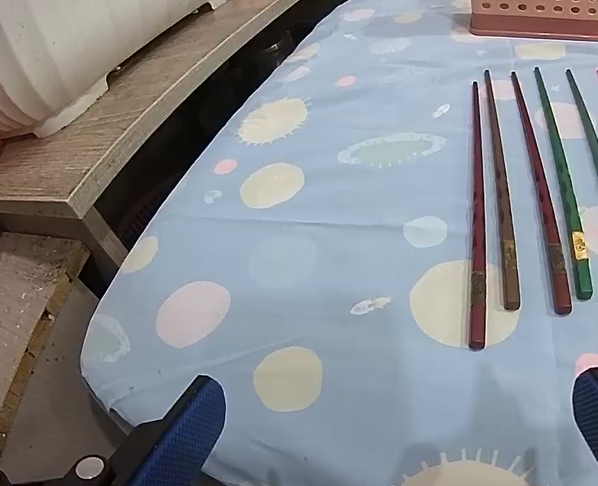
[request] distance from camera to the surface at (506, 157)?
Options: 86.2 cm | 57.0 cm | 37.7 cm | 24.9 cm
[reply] 24.9 cm
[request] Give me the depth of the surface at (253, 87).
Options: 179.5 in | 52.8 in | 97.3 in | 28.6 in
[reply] 28.6 in
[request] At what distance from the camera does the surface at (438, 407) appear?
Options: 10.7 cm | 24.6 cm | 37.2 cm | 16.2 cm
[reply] 16.2 cm
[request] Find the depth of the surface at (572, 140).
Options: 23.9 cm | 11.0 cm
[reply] 23.9 cm
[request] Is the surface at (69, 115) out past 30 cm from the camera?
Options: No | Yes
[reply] Yes
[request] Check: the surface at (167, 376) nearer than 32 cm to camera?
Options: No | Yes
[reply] Yes
